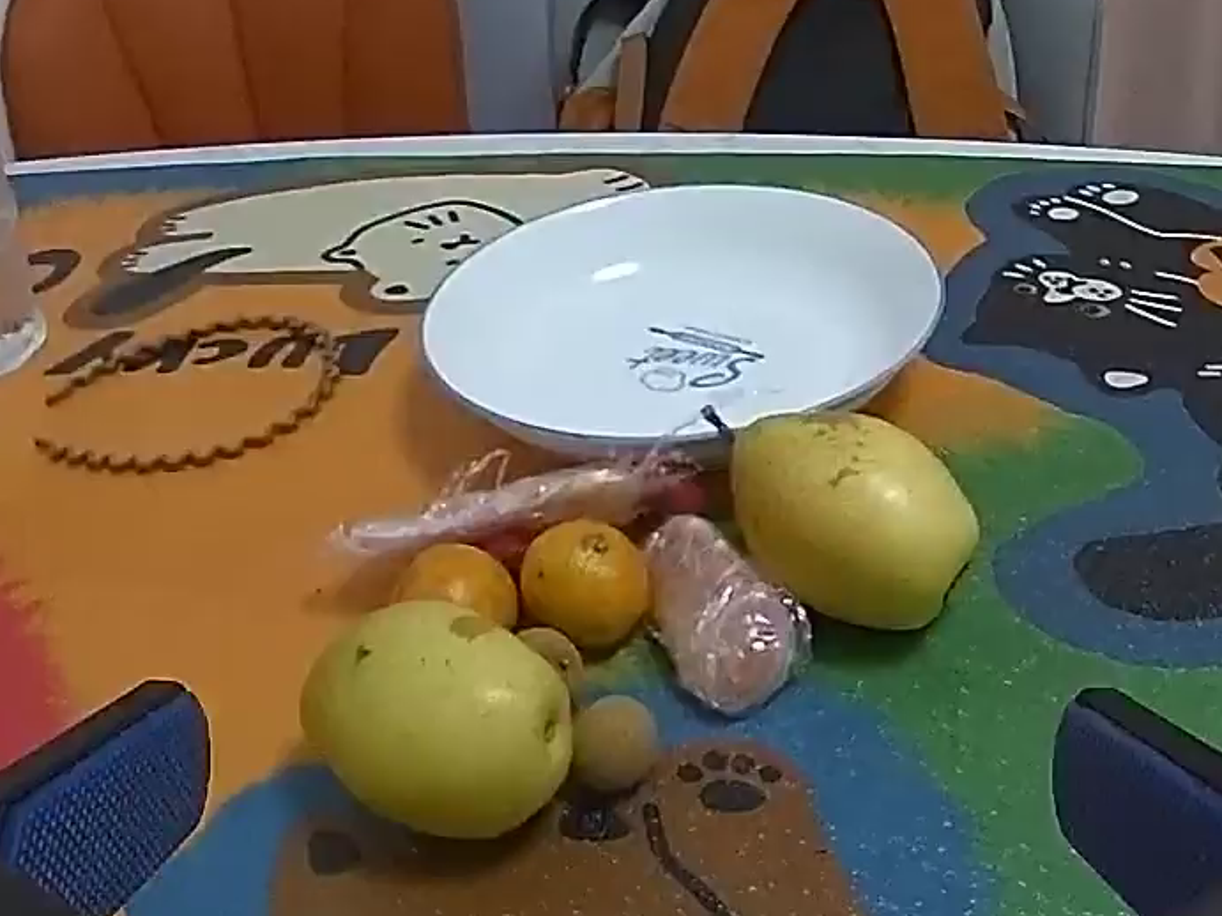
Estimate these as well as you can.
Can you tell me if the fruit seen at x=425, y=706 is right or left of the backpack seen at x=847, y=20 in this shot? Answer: left
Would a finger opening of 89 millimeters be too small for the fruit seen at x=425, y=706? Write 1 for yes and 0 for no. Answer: 0
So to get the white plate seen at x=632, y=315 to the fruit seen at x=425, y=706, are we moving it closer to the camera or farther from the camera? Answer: closer
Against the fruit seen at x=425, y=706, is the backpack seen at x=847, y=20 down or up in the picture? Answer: up
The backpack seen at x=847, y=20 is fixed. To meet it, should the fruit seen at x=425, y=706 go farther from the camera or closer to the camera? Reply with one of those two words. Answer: farther
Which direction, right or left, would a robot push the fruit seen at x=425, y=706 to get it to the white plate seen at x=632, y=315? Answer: right
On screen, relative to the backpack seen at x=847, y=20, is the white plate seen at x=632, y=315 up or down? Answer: down
